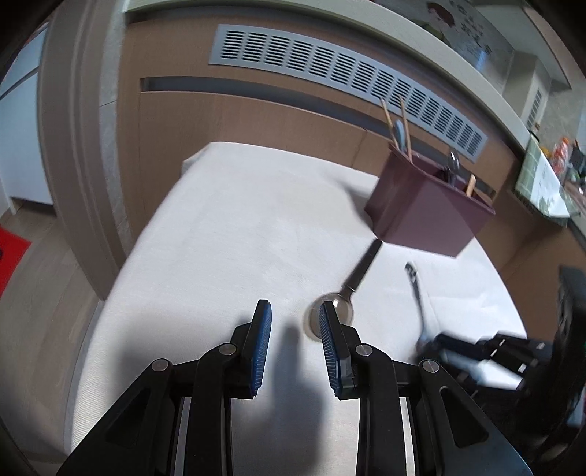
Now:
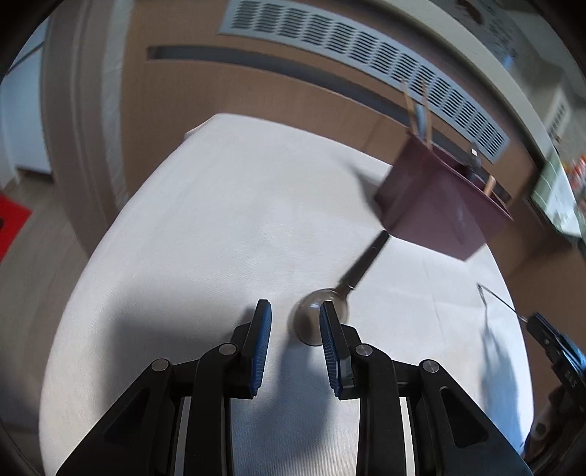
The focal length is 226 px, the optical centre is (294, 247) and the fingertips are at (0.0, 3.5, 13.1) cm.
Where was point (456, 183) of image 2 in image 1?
[437, 188]
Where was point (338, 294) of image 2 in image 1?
[342, 297]
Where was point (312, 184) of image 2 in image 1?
[309, 203]
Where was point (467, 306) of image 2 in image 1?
[461, 298]
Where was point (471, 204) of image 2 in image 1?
[455, 204]
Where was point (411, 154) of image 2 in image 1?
[395, 165]
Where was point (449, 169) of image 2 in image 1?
[428, 177]
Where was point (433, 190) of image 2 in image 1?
[417, 197]
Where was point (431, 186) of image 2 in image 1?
[415, 193]
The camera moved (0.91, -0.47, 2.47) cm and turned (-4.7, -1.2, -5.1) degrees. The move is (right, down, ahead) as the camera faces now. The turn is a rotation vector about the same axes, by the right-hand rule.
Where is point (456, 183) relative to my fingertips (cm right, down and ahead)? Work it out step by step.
Match in image 1: (437, 188)
Lens distortion: too large to triangulate
Depth ≈ 17.4 cm
Right of the camera ≈ 16.1 cm
Down from the camera ≈ -6.3 cm
Offset = (right, down, depth) − fingertips = (16.1, -6.3, 17.4) − (0.0, 3.5, 13.1) = (16.1, -9.8, 4.3) cm
Between the fingers? no
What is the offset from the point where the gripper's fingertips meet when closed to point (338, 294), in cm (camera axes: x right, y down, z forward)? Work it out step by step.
Match in image 1: (342, 297)
Lens distortion: small
Without the rotation = (342, 297) rotated by (4.7, 1.2, 5.1) degrees = (342, 282)
Shift in y = 282 − 294 = -12 px
Pixels from centre = 282 − 247 = 35 px
Depth = (focal length × move down − pixels from centre × move ahead) / shift = (226 × (-0.47) − 35 × 2.47) / (-12) = (-106.22 − 86.45) / (-12) = -192.67 / (-12) = 16.1 cm
Right of the camera = (x − centre x) × depth / focal length = (338 − 294) × 16.1 / 226 = 3.1 cm
Down from the camera = (y − centre y) × depth / focal length = (294 − 247) × 16.1 / 226 = 3.3 cm
Offset = (right, down, depth) − fingertips = (3.1, 3.3, 16.1) − (0.0, 3.5, 13.1) = (3.1, -0.2, 3.0) cm
Between the fingers? no
